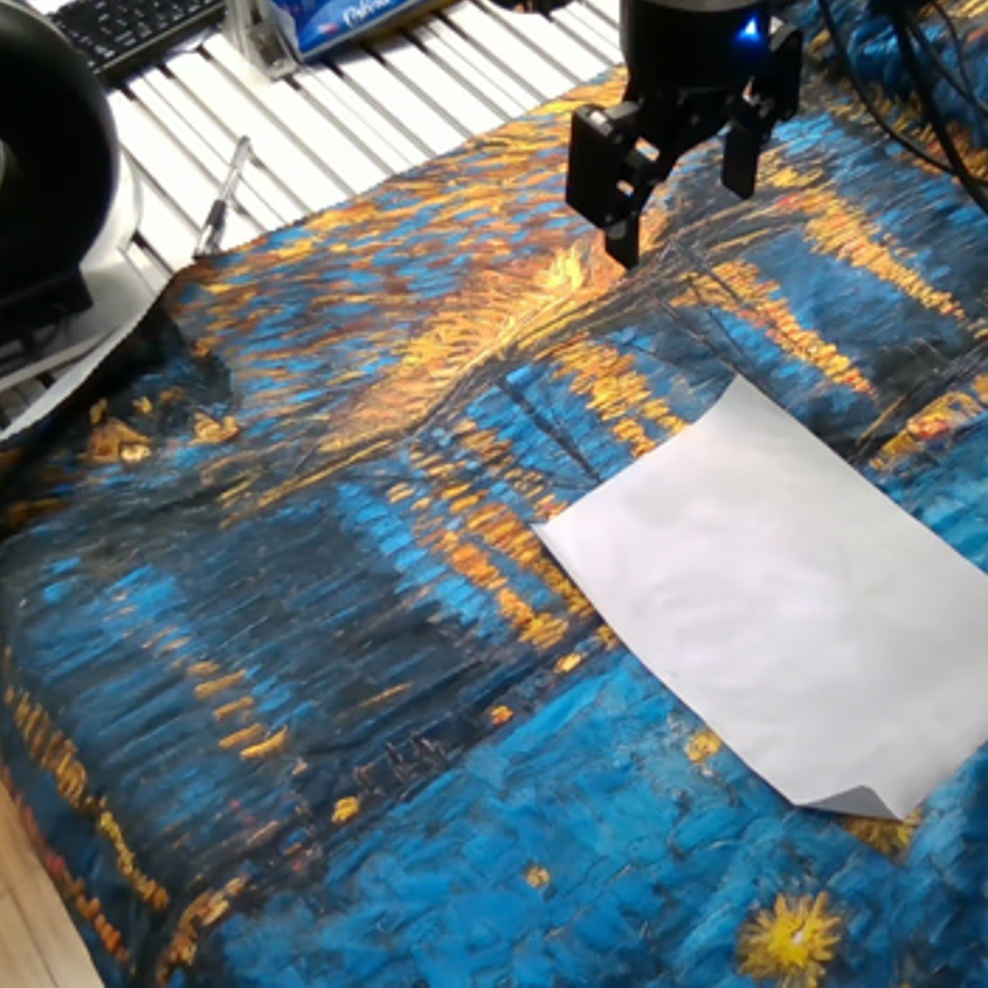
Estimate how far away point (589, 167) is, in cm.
65.2
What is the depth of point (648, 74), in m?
0.632
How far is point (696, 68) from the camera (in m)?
0.621
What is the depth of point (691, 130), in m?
0.663
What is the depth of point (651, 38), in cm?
61.6
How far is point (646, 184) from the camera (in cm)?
67.8
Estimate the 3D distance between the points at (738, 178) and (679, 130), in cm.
10.0
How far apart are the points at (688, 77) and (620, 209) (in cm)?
8.3
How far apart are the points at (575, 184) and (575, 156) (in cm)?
1.8
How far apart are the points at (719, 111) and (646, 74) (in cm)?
6.3
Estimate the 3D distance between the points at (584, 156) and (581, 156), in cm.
0.2
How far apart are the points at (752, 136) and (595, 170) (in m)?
0.113
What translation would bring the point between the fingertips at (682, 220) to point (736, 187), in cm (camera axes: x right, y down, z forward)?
3.1, -2.3, 1.5
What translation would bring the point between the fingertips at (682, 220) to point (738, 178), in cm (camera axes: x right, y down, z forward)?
3.3, -2.6, 0.9
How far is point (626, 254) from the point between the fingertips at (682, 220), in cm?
5.0
